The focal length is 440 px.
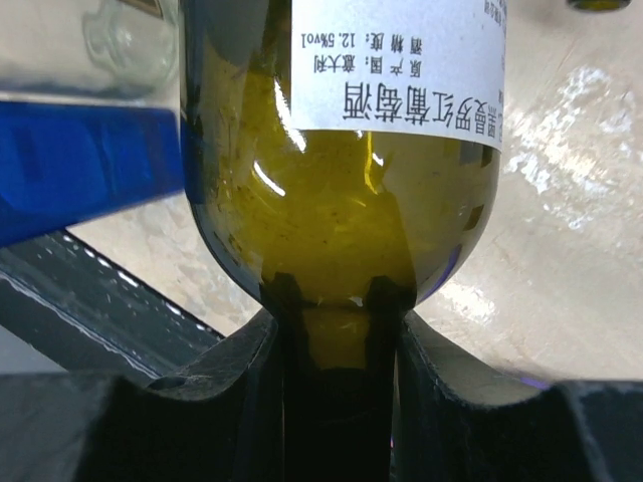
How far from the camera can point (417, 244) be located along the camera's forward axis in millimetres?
98

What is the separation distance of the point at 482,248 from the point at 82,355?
1.093 ft

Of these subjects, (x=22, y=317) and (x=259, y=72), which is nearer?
(x=259, y=72)

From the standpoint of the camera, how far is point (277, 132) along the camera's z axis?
90mm

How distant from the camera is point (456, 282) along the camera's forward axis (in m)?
0.294

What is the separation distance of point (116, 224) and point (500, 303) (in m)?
0.291

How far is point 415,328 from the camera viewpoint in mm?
105

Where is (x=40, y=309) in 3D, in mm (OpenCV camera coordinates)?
(-233, 57, 371)

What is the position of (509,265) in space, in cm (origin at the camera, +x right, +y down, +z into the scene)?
(12.5, 1.6, 28.3)

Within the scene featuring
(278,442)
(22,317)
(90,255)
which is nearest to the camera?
(278,442)

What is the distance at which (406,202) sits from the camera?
0.094m

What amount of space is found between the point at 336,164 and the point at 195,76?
4.0cm

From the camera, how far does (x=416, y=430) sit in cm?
8.5

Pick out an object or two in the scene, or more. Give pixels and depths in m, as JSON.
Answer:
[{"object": "bottle", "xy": [342, 192], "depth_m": 0.092}]

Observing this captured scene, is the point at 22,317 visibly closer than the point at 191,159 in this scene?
No

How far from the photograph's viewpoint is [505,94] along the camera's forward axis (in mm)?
257

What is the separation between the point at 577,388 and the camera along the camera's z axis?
1.30 inches

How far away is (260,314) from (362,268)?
0.118 ft
